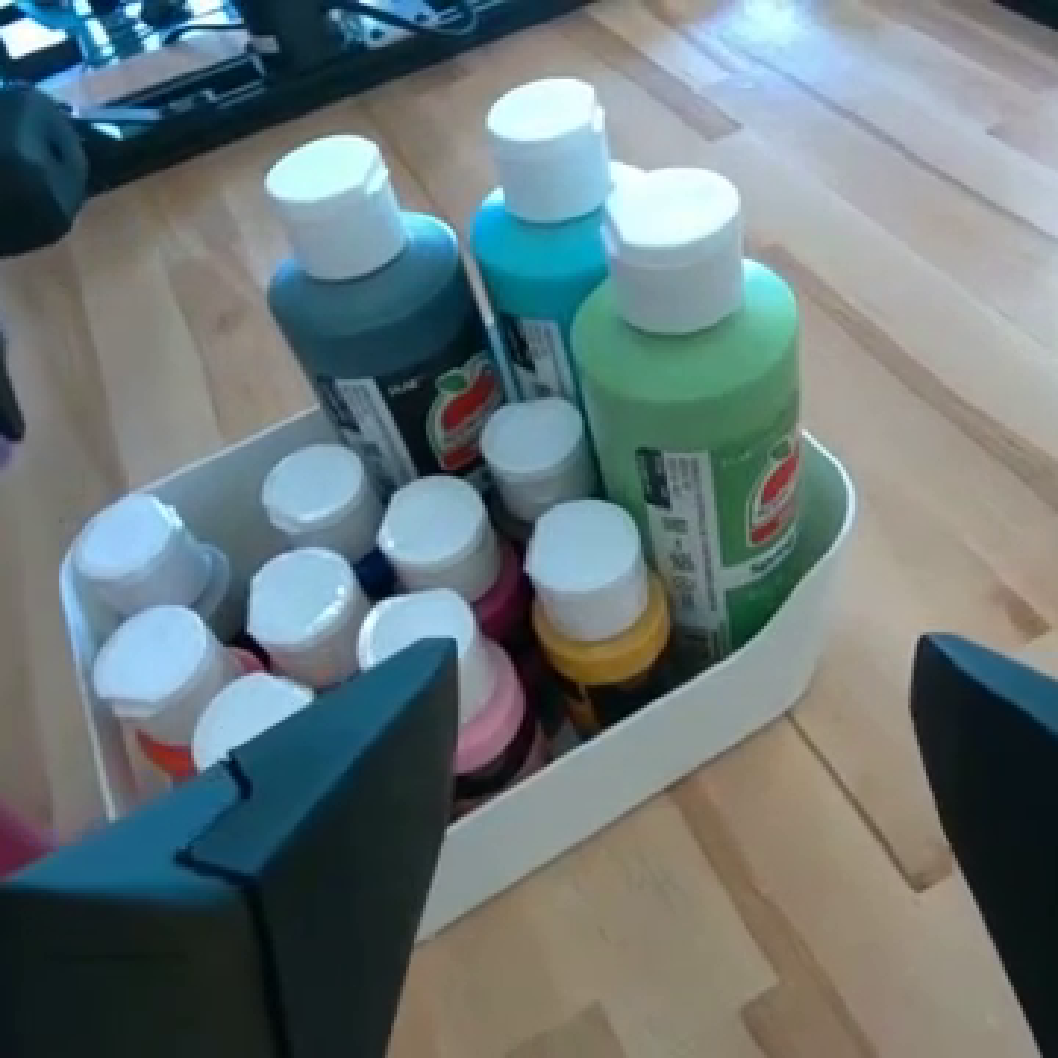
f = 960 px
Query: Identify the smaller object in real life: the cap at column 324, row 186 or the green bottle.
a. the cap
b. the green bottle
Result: a
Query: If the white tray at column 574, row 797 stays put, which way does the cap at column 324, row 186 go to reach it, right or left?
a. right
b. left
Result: a
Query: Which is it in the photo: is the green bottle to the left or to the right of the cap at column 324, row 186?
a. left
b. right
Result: b
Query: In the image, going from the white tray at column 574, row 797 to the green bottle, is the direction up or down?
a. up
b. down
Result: a
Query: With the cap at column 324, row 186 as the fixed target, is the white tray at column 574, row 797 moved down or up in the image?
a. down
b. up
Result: b
